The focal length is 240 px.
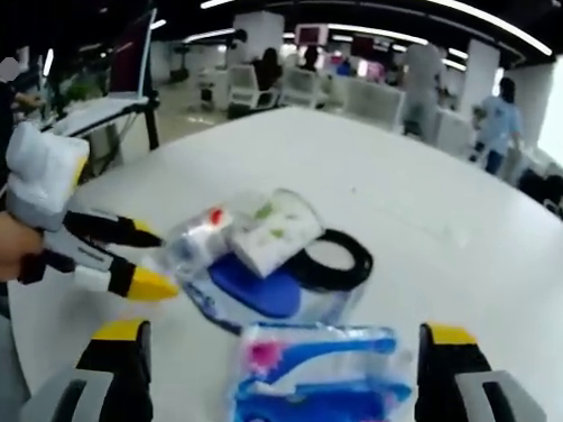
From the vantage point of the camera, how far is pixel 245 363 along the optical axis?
0.152m

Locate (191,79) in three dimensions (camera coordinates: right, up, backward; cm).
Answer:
(-209.0, 310.5, -465.9)

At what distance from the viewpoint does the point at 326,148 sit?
24.11 inches

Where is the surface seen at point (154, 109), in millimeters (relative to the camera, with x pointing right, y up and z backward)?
(-403, 328, -630)

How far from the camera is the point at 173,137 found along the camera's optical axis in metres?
2.779

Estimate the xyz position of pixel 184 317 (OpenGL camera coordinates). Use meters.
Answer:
(-0.101, -0.110, -0.216)

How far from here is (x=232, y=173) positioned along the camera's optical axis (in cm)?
47.1

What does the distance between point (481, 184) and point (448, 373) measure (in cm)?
78.3

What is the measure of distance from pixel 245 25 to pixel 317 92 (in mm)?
3538

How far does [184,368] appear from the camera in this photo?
17.0cm

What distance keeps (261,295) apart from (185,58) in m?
5.965

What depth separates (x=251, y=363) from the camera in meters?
0.153

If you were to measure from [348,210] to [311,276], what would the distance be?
0.561 feet

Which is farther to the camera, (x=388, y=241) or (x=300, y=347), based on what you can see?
(x=388, y=241)

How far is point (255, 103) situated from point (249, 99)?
0.092 metres

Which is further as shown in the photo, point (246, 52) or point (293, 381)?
point (246, 52)

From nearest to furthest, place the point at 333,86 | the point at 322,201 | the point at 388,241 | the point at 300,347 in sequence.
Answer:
the point at 300,347
the point at 388,241
the point at 322,201
the point at 333,86

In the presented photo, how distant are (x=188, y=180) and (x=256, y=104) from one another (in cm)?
254.4

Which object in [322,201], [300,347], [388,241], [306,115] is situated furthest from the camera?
[306,115]

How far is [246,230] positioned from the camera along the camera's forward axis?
0.236 m

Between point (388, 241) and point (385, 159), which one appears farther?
point (385, 159)

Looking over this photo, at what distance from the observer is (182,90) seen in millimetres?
4560

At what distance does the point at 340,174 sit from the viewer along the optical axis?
0.494 meters
